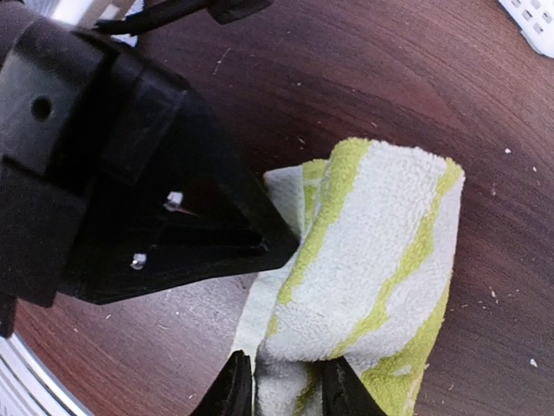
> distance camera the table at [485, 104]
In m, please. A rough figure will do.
around 0.13 m
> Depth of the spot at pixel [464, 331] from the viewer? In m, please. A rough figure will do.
around 0.12 m
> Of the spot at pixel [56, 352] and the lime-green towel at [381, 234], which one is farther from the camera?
the spot at pixel [56, 352]
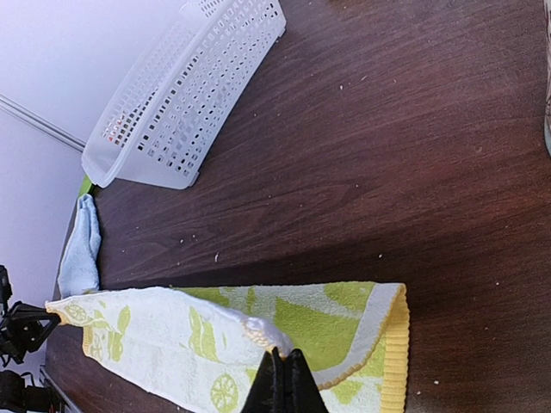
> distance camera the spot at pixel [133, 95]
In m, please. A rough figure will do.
around 0.43 m
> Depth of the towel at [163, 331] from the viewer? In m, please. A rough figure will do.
around 0.25 m
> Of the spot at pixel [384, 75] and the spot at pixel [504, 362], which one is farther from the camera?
the spot at pixel [384, 75]
